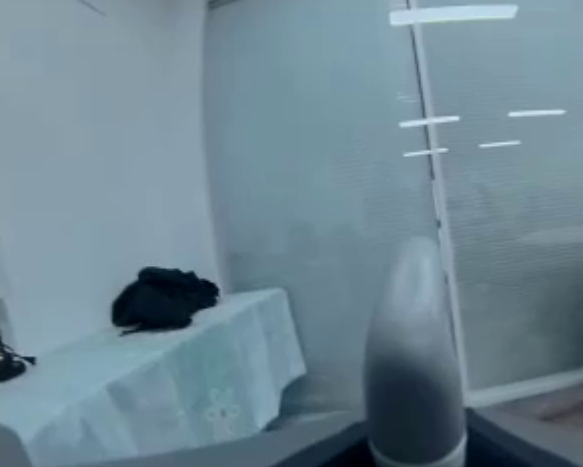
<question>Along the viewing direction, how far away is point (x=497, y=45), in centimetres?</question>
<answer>105 cm.</answer>
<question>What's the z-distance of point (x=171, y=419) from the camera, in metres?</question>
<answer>0.71 m.</answer>
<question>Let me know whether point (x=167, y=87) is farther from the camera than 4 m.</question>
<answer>No.</answer>
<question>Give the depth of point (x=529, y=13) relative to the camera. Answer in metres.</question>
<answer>0.98 m.</answer>
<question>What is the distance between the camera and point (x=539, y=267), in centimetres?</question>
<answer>101 cm.</answer>
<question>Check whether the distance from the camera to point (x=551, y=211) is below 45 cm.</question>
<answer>No.</answer>
